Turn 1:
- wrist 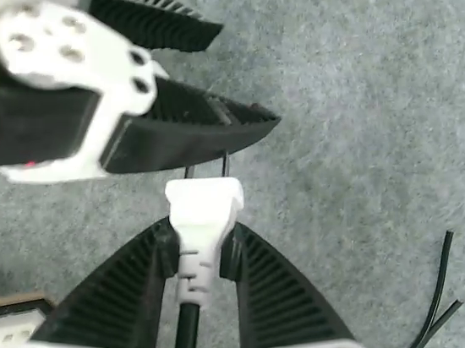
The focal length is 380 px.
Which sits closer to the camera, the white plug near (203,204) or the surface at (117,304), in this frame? the surface at (117,304)
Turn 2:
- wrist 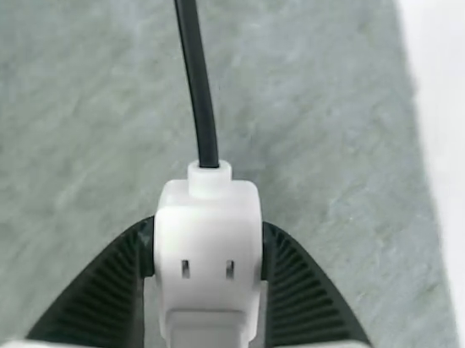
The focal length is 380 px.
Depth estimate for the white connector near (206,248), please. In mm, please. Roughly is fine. 115 millimeters
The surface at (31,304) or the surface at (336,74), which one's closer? the surface at (31,304)
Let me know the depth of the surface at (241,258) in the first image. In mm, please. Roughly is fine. 117 millimeters
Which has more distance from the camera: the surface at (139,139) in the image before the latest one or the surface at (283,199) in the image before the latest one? the surface at (283,199) in the image before the latest one
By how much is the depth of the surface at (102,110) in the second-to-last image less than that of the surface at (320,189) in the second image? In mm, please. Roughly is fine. 156 millimeters
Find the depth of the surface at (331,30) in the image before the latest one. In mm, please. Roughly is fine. 263 millimeters
